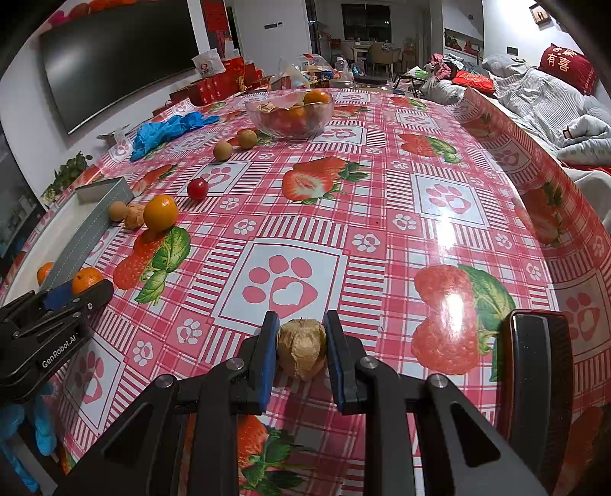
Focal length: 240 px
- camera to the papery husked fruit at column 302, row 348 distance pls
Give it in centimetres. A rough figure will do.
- Around 10 cm
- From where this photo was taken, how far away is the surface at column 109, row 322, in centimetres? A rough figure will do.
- Around 14 cm
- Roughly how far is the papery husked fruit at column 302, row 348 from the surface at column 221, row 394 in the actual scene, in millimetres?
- Around 46 mm
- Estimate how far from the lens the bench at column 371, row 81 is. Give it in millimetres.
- Around 558 mm
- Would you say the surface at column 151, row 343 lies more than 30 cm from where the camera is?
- No
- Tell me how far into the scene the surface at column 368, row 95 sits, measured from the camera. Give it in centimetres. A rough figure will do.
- Around 43 cm
